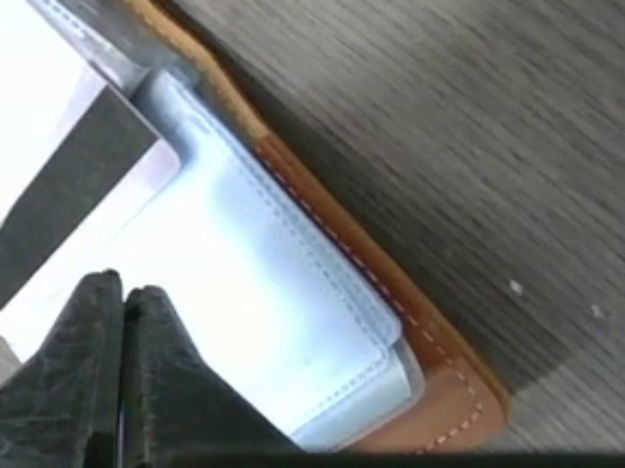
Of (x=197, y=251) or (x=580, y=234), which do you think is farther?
(x=197, y=251)

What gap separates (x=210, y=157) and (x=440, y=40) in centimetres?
4.3

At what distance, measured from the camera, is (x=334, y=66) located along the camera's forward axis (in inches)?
5.86

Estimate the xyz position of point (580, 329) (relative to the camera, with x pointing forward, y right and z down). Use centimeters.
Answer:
(15.0, 3.9, 1.4)

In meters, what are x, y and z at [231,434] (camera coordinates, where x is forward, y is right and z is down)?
(0.085, -0.007, 0.018)

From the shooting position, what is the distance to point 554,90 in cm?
13.4

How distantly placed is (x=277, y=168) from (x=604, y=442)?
67 millimetres

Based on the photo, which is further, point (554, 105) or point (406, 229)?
point (406, 229)

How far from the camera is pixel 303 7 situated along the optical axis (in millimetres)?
147

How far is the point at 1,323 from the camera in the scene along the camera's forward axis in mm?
207

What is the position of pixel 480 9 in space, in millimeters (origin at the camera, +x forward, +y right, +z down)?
(133, 22, -31)

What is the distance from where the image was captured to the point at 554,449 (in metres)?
0.169

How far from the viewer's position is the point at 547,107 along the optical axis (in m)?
0.136

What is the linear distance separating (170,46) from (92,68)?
0.046ft

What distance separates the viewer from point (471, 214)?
0.150 meters

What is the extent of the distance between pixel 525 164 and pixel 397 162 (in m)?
0.020

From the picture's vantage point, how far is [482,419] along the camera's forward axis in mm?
164

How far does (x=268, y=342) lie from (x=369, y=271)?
0.024m

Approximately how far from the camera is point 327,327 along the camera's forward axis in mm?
162

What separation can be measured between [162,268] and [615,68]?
0.279ft
